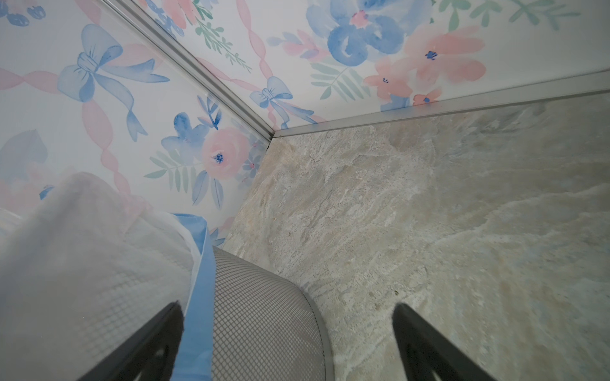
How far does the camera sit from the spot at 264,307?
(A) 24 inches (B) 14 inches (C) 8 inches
(C) 8 inches

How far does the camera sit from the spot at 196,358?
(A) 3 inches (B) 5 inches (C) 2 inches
(B) 5 inches

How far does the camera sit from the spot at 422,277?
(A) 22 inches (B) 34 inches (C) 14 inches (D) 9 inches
(D) 9 inches

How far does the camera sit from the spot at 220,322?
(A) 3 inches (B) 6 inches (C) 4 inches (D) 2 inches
(B) 6 inches

